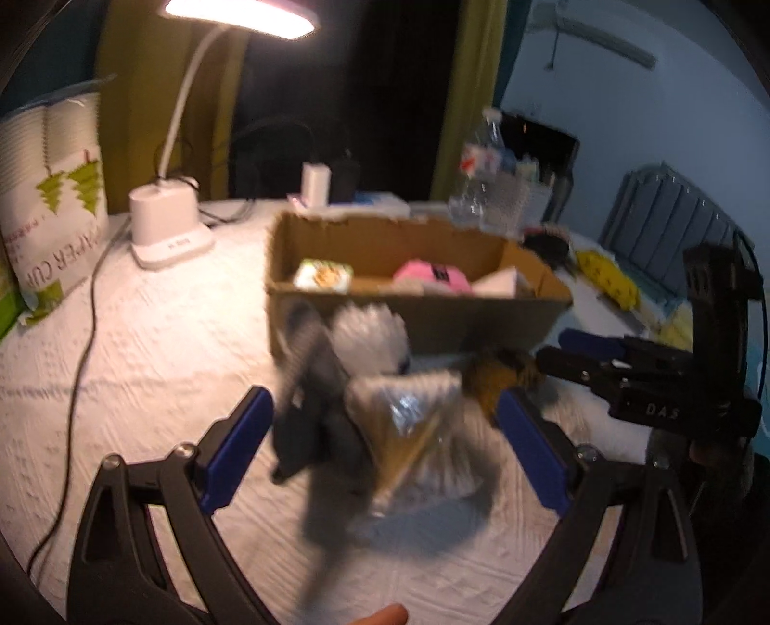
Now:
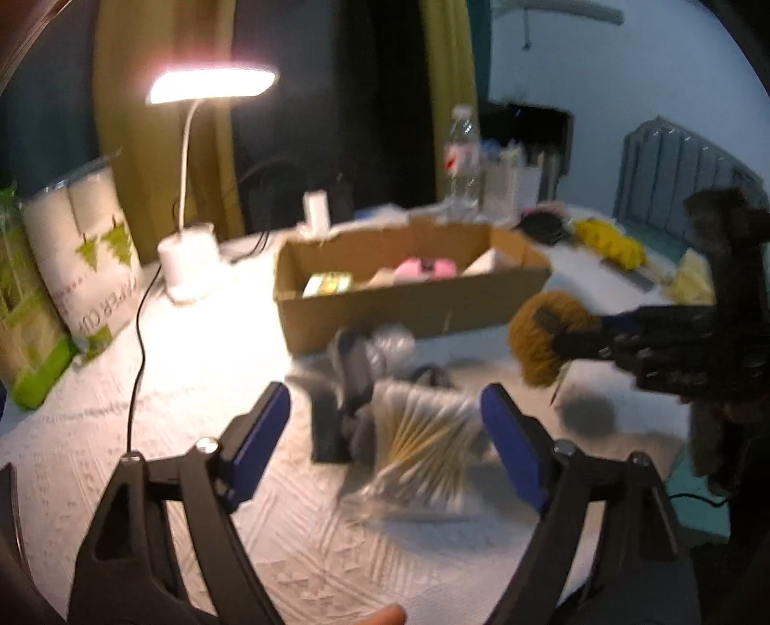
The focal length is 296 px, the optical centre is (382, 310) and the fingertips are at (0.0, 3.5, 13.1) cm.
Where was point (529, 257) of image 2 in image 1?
[547, 284]
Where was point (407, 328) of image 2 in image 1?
[409, 342]
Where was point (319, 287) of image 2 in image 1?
[313, 279]
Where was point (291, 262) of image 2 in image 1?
[284, 242]
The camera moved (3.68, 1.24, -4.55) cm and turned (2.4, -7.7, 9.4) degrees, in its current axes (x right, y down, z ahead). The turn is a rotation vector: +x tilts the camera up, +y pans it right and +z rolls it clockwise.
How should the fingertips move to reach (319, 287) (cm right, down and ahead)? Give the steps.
Same point in image 1: (313, 279)
Lens distortion: small
With the camera's turn undone = (313, 279) rotated by (-2.4, 7.7, -9.4) degrees = (351, 300)
Shift in x = 351 - 319 = 32 px
Pixels from centre = 351 - 382 = -31 px
Depth = (focal length * move right - pixels from centre * move ahead) / shift = (296 * 3.68 - (-31) * (-4.55)) / 32 = (1089.28 - 141.05) / 32 = 948.23 / 32 = 29.6 cm
Right of the camera = (x - centre x) * depth / focal length = (319 - 382) * 29.6 / 296 = -6.3 cm
Down from the camera = (y - centre y) * depth / focal length = (287 - 310) * 29.6 / 296 = -2.3 cm
From the fingertips = (right, down, depth) - fingertips = (-6.3, -2.3, 29.6) - (0.0, 3.5, 13.1) = (-6.3, -5.8, 16.5) cm
Between the fingers? no
